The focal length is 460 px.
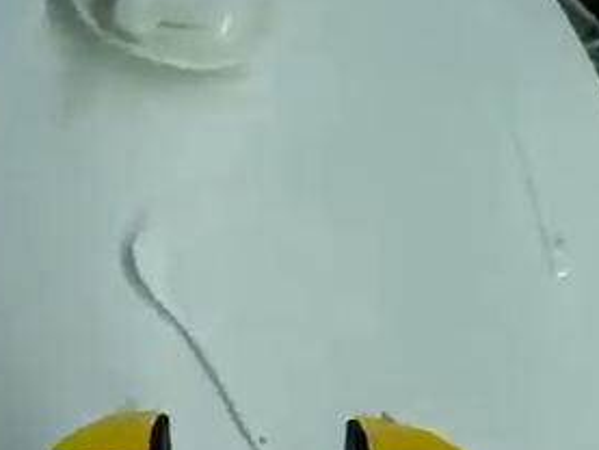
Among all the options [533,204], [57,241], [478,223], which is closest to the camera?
[57,241]

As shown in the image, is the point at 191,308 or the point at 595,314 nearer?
the point at 191,308

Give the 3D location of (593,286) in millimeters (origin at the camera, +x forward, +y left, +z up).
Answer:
(481, -368, -80)

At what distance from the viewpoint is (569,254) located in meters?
0.469

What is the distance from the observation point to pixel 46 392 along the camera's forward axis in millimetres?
176

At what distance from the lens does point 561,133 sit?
1.914ft

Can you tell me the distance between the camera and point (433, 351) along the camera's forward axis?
1.000 feet

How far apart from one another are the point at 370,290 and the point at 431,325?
0.058 m

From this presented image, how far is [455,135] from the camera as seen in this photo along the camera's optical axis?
0.413 metres

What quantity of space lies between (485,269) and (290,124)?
0.205 meters

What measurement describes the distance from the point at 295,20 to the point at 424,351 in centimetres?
27.8

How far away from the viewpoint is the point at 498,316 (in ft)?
1.167

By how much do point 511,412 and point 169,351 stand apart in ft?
0.929

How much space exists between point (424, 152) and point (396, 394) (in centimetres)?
20.2

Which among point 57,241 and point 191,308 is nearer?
point 57,241

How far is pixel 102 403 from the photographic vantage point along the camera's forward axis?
0.188m

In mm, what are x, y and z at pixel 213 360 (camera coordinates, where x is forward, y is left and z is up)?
(224, 43, -70)

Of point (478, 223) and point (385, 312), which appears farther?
point (478, 223)

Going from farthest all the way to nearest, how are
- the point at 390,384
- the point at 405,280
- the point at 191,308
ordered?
1. the point at 405,280
2. the point at 390,384
3. the point at 191,308

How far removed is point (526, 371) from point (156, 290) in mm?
320

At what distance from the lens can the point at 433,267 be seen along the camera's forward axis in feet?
1.088

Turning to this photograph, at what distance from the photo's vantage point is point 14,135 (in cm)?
20.6

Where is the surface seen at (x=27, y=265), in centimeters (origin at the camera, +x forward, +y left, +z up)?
(19.0, 12.9, -2.1)
